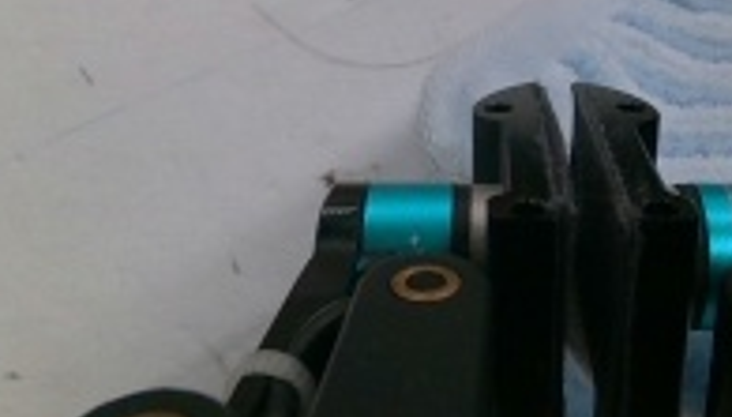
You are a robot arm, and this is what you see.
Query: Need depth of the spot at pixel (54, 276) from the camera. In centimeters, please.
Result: 15.3cm.
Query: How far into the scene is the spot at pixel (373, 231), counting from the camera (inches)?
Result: 3.4in.
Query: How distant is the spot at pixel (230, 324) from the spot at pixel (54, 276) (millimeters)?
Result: 32mm.
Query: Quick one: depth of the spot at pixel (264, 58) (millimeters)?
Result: 190mm.
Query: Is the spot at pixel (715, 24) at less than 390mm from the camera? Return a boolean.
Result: True
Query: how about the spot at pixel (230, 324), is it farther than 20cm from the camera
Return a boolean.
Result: False
